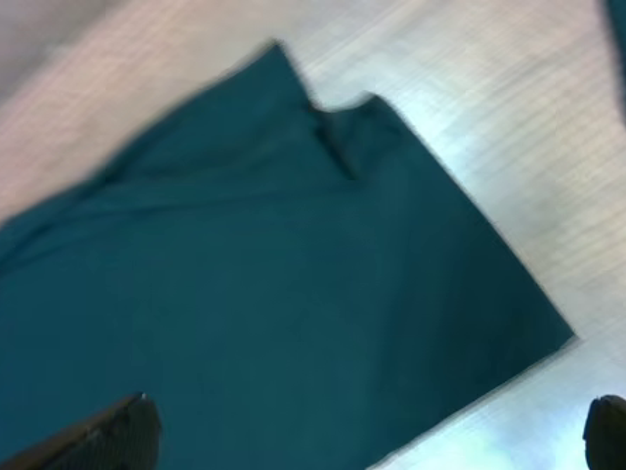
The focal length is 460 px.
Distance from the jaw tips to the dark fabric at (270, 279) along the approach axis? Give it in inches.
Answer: Something like 10.8 inches.
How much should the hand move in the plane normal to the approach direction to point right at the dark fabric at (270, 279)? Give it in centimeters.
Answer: Go 8.8 centimeters left and 11.3 centimeters down.
